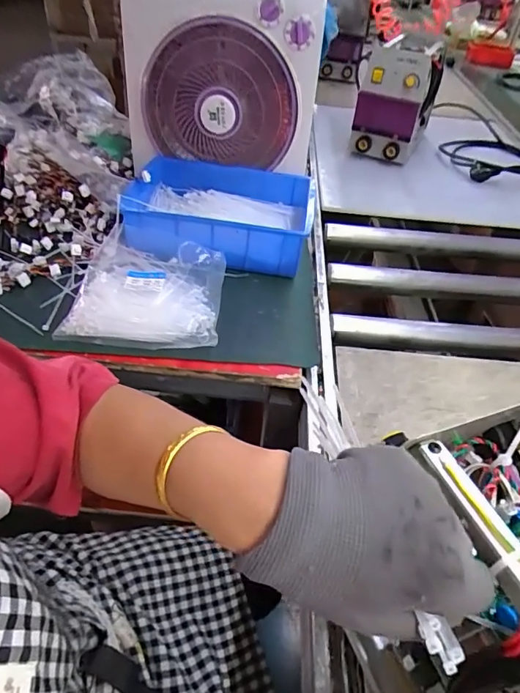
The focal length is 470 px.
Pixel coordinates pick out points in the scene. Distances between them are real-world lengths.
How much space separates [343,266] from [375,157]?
0.48m

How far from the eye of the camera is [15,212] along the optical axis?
796mm

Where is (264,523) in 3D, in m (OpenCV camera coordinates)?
(0.002, 0.084, 0.225)

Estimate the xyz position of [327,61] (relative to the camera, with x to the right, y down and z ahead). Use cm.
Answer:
(23.9, -100.6, 166.5)

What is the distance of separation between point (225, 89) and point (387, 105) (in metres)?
0.47

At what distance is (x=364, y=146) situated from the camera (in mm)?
1165

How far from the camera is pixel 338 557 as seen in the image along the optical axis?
0.21 meters

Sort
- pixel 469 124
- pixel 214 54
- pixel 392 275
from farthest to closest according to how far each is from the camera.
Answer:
pixel 469 124 > pixel 392 275 > pixel 214 54

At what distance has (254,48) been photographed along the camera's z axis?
72.1 cm

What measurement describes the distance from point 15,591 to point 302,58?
780 millimetres

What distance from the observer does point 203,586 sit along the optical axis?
62.6cm

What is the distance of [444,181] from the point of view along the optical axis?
1.15 meters

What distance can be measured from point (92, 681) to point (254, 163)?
0.81 metres

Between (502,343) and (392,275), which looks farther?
(392,275)

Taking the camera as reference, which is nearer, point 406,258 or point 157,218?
point 157,218

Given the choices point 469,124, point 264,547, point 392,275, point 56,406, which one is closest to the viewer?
point 264,547

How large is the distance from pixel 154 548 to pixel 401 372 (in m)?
0.41

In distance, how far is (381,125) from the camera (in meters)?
1.10

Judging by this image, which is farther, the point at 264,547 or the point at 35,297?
the point at 35,297

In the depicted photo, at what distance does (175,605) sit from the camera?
0.60 meters

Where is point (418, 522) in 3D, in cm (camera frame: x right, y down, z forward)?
(7.3, 8.1, 21.8)

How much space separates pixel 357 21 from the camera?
154.0cm

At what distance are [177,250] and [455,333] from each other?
1.512 ft
